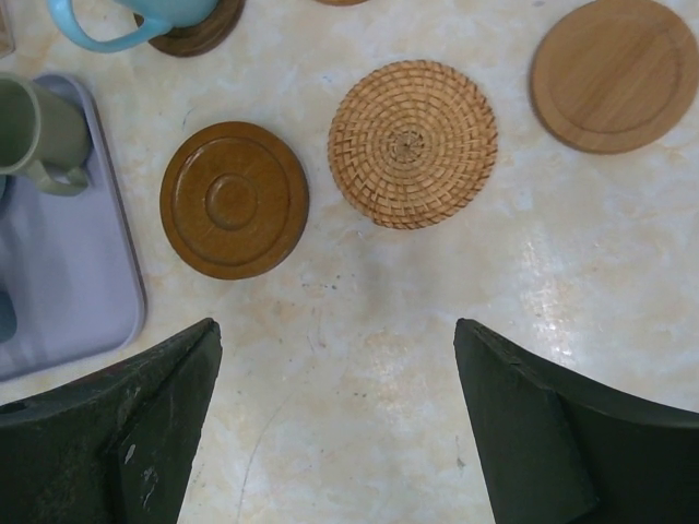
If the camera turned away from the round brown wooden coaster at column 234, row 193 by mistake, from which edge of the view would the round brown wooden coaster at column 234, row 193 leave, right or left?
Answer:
left
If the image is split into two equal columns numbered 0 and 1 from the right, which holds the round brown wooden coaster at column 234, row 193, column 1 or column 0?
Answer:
column 1
